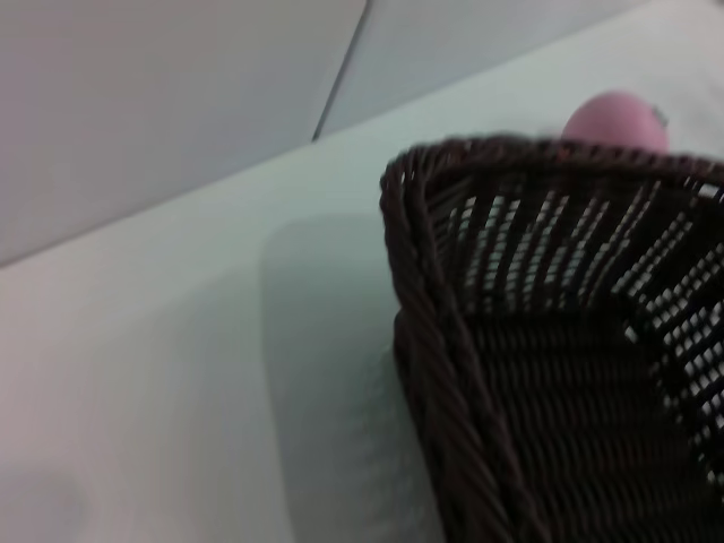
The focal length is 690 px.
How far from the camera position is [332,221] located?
35.7cm

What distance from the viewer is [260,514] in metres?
0.257

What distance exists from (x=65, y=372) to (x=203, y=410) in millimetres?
53

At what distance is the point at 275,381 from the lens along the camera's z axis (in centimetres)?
29.1

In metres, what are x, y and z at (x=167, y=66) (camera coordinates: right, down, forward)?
(-0.071, -0.080, 0.265)

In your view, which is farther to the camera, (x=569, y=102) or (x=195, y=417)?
(x=569, y=102)

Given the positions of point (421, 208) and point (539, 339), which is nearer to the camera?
point (421, 208)

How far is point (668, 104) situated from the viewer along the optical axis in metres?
0.568

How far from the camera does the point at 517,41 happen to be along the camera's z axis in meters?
0.503

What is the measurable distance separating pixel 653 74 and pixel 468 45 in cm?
23.6

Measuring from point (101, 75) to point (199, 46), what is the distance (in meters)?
0.042

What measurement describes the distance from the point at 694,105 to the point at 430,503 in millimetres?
459

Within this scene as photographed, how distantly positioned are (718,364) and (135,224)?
0.949 feet

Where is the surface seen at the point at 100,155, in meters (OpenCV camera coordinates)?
(-0.101, -0.047, 0.276)

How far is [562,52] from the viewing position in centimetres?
56.3

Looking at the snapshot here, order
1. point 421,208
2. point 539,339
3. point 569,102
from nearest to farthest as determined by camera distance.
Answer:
point 421,208 < point 539,339 < point 569,102

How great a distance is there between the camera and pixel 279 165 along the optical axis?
0.370 meters

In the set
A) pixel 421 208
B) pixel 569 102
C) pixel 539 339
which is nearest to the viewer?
pixel 421 208

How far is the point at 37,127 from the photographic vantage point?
0.243m

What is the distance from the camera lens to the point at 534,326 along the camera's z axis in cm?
35.9

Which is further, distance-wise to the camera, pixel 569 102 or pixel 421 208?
pixel 569 102

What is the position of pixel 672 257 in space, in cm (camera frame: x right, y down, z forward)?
(15.7, -0.8, 34.3)

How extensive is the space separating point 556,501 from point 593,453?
1.45 inches
